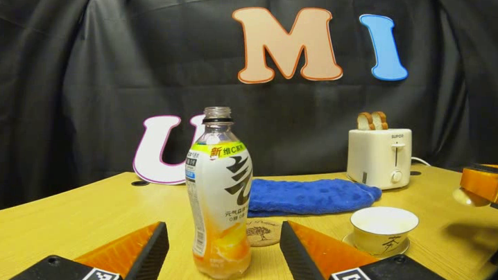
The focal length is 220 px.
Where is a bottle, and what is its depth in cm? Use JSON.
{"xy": [218, 159], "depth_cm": 16.2}
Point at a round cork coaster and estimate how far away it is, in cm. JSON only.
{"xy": [261, 228], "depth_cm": 29.5}
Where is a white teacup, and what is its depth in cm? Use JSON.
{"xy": [381, 240], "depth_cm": 15.6}
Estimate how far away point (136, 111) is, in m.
0.737
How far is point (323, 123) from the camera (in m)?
0.647
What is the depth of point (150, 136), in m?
0.723
